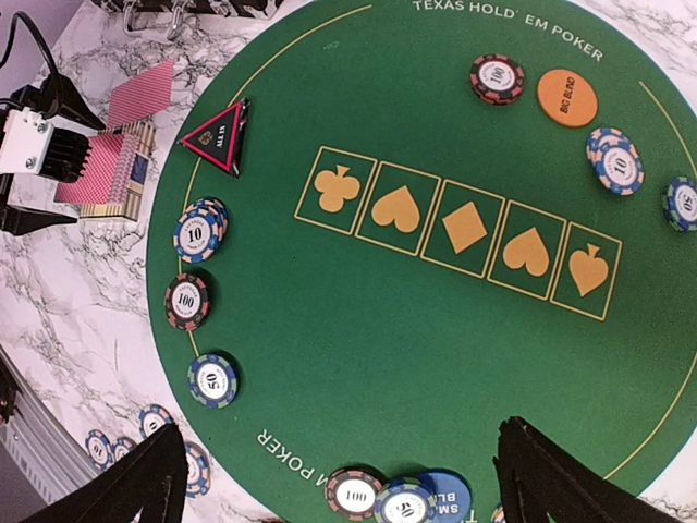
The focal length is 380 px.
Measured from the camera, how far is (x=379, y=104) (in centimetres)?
25.8

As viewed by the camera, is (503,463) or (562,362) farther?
(562,362)

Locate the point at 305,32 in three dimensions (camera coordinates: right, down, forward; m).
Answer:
(-0.030, -0.195, 0.283)

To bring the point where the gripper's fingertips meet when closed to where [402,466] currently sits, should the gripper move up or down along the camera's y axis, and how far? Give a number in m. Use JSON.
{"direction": "down", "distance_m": 0.085}

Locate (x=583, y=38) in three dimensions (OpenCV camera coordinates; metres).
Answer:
(0.202, -0.182, 0.228)

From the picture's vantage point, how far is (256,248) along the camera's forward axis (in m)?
0.263

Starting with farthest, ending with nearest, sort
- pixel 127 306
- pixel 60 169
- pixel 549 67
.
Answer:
pixel 127 306 → pixel 549 67 → pixel 60 169

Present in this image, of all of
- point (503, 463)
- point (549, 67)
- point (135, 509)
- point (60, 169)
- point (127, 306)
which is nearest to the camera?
point (135, 509)

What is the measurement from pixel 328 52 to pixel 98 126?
0.224 m

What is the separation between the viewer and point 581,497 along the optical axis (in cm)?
5.4

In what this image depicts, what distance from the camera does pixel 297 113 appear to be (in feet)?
0.890

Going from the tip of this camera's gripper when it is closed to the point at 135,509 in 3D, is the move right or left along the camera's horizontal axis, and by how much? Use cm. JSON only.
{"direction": "left", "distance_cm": 4.7}

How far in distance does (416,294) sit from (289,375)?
101mm

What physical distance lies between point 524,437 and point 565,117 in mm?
236

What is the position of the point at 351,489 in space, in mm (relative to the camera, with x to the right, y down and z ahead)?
(8, 153, 218)

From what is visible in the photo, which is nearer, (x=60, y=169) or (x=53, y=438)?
(x=60, y=169)

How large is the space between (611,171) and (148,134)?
1.230ft

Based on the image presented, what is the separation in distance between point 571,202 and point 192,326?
279 mm

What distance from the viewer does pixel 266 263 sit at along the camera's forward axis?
0.851 ft

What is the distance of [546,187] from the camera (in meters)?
0.224

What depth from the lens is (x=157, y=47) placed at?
1.072ft

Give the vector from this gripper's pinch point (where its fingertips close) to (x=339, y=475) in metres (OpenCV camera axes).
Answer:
(-0.002, 0.092, 0.128)

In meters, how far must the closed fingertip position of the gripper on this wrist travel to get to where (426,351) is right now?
0.145

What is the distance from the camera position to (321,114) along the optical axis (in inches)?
10.49

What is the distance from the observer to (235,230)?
268 mm

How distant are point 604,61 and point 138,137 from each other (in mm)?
401
